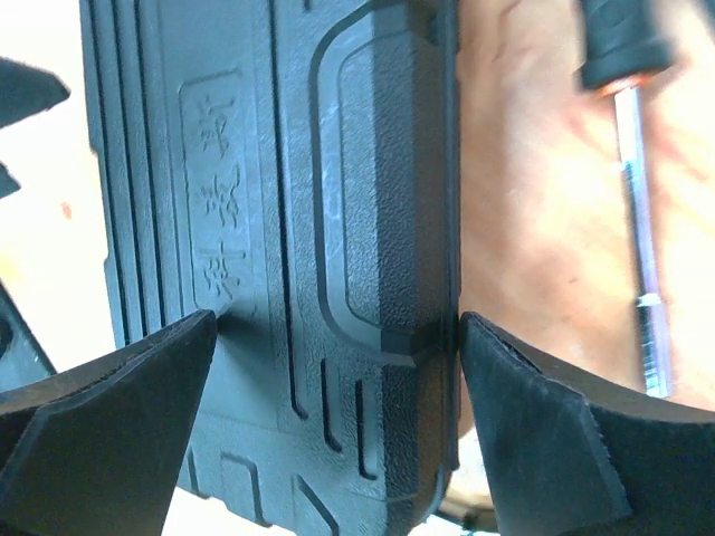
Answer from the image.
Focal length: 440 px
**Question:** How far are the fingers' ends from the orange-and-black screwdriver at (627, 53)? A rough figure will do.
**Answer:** 0.12 meters

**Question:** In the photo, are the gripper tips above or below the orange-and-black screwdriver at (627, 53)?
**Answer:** below

